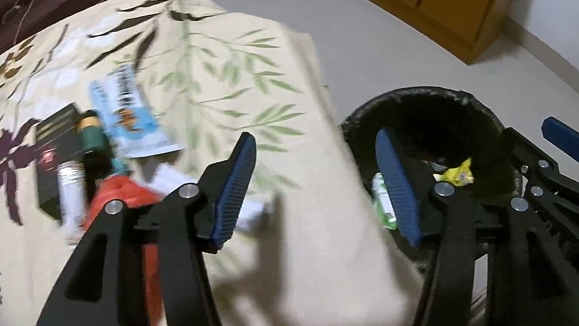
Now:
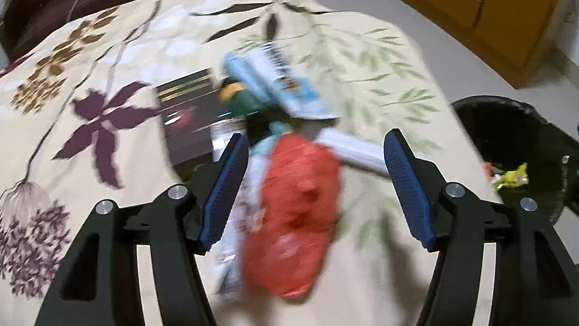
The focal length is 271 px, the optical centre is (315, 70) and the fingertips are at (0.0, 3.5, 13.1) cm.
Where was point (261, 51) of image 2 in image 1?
[115, 78]
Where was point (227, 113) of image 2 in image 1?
[76, 152]
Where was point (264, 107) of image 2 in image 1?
[102, 145]
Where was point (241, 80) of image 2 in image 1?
[98, 112]
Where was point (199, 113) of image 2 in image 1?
[58, 153]
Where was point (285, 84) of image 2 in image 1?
[121, 117]
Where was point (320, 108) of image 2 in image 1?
[157, 141]
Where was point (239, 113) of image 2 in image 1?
[80, 153]
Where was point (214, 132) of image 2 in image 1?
[60, 175]
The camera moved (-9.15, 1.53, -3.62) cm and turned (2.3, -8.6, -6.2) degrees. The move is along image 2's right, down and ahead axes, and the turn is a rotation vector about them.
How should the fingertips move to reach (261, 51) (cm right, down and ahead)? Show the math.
Same point in image 1: (115, 78)
Lens distortion: too large to triangulate
Depth by eye ≈ 24.1 cm
Right of the camera = (x - centre x) × depth / focal length = (261 - 315) × 24.1 / 271 = -4.8 cm
Down from the camera = (y - centre y) × depth / focal length = (51 - 70) × 24.1 / 271 = -1.7 cm
From the fingertips = (right, down, depth) - fingertips = (-4.8, -1.7, 24.1) - (0.0, 3.5, 13.1) = (-4.8, -5.2, 11.0) cm
Between the fingers? no
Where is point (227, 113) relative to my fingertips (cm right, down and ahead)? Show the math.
Same point in image 1: (76, 152)
Lens distortion: too large to triangulate
Depth by eye ≈ 19.0 cm
Right of the camera ≈ -6.5 cm
Down from the camera ≈ 3.1 cm
From the fingertips = (right, down, depth) - fingertips = (-6.5, 3.1, 19.0) - (0.0, 3.5, 13.1) = (-6.5, -0.4, 5.9) cm
Between the fingers? no
